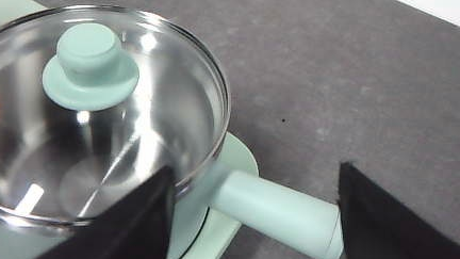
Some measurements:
the lid horizontal offset from tool tip (centimeters): left 10
the lid distance from lens (centimeters): 25
